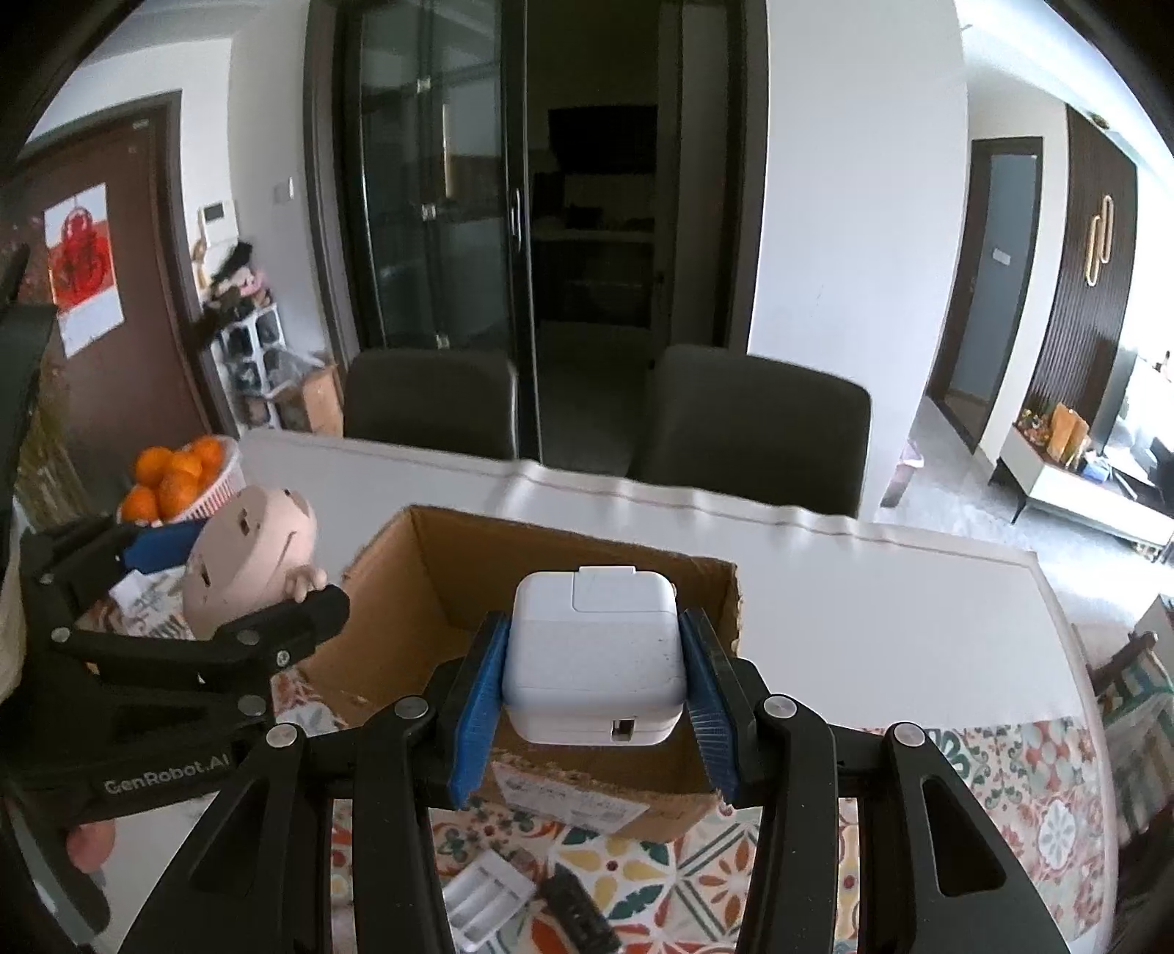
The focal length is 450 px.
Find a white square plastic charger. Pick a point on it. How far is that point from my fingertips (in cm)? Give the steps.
Where the fingertips would meet: at (596, 630), depth ≈ 12.9 cm
White square plastic charger: at (594, 662), depth ≈ 10.0 cm
Forward = object depth - fingertip depth = 10.0 - 12.9 = -2.9 cm
Right of the fingertips ≈ -0.1 cm
Down from the fingertips ≈ 0.0 cm
Straight-line distance = sqrt(forward^2 + right^2 + down^2) = sqrt((-2.9)^2 + (-0.1)^2 + 0.0^2) = 2.9 cm
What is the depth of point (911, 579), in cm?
44.3
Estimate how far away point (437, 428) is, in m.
0.684
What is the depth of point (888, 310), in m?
1.015
